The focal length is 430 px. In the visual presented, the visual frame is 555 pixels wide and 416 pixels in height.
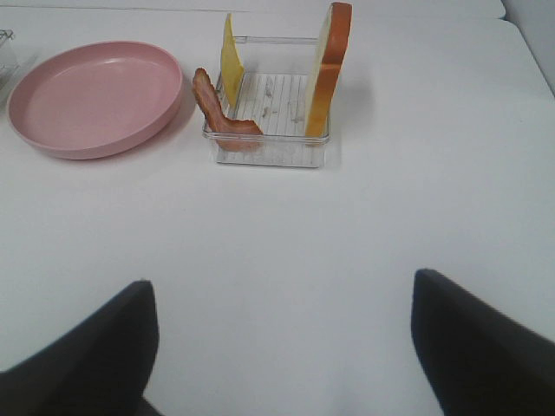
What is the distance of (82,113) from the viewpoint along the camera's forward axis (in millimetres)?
538

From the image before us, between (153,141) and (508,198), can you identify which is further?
(153,141)

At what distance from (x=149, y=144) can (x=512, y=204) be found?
39.8cm

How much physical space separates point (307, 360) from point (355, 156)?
0.234 meters

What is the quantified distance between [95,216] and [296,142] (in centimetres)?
21.7

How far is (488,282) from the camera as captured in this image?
1.267 feet

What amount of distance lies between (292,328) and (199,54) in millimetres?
424

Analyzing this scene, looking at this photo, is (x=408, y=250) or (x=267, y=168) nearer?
(x=408, y=250)

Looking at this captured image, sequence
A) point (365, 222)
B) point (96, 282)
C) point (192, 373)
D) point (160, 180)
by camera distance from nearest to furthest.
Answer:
point (192, 373), point (96, 282), point (365, 222), point (160, 180)

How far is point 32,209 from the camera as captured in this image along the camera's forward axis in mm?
449

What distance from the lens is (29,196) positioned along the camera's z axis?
18.16 inches

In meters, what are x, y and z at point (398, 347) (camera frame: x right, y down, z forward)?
(0.097, 0.124, 0.350)

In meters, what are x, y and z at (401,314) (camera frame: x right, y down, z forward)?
(0.105, 0.103, 0.368)

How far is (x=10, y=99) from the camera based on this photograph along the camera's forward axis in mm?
519

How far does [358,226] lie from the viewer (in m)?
0.426

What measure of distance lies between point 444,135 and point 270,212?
0.229m

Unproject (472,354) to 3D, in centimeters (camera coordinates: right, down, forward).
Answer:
(4.0, 3.3, 8.9)

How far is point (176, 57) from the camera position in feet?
2.030

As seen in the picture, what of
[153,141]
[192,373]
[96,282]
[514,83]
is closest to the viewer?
[192,373]

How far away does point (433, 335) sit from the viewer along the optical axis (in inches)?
4.22

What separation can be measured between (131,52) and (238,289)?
1.266 ft

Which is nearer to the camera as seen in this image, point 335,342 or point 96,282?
point 335,342

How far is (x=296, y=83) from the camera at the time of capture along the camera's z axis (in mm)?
577
